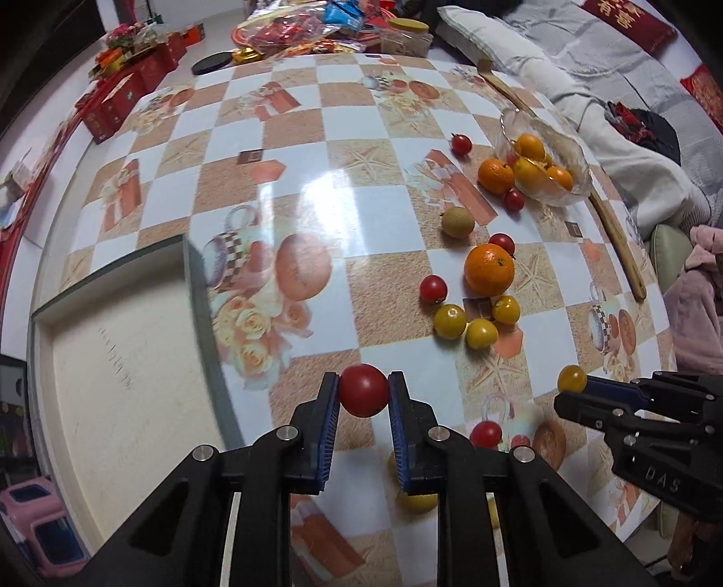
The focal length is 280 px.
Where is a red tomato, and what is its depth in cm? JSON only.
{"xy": [362, 384], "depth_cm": 11.3}
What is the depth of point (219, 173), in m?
0.216
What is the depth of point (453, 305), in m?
0.180
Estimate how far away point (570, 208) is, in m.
0.248
